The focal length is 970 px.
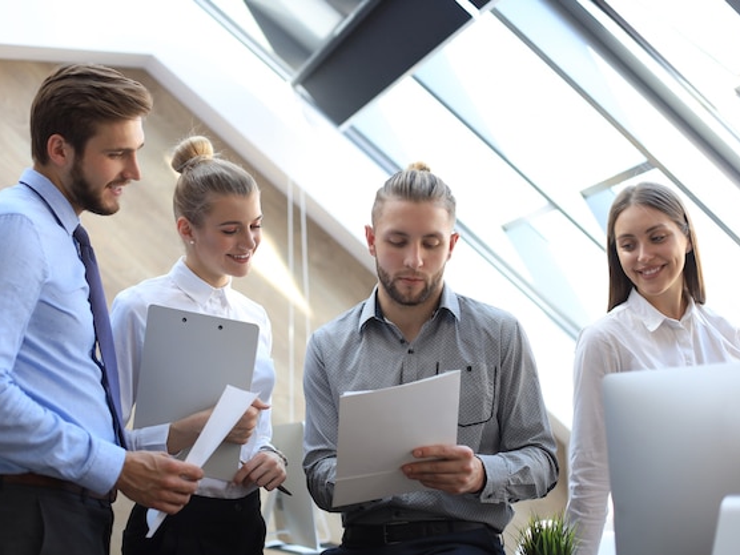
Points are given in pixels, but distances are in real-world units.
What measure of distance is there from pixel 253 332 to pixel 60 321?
40cm

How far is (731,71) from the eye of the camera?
10.5ft

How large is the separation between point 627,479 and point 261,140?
3.37m

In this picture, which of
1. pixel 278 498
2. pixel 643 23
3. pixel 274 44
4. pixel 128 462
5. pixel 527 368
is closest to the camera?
pixel 128 462

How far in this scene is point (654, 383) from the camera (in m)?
1.56

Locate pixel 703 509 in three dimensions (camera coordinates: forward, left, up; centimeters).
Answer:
(149, -51, -35)

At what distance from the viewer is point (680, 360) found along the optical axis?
2.62m

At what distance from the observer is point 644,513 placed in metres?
1.52

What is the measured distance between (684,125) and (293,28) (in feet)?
6.08

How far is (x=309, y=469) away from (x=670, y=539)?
0.97 metres

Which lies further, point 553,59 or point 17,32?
point 17,32

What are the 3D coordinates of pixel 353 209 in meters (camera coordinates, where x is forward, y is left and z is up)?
(4.77, 0.08, 0.33)

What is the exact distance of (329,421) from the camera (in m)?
2.30

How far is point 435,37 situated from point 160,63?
1606 millimetres

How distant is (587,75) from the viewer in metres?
3.42

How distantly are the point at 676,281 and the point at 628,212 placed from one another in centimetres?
24

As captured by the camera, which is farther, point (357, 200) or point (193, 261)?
point (357, 200)

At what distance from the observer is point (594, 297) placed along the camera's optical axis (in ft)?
15.4

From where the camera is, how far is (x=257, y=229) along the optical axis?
8.31 ft

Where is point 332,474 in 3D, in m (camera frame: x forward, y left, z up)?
(2.16, 0.08, -0.44)

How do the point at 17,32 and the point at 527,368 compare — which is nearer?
the point at 527,368

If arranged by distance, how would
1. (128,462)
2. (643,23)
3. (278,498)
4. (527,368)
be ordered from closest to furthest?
(128,462), (527,368), (643,23), (278,498)

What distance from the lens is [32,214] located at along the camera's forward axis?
1.81 meters
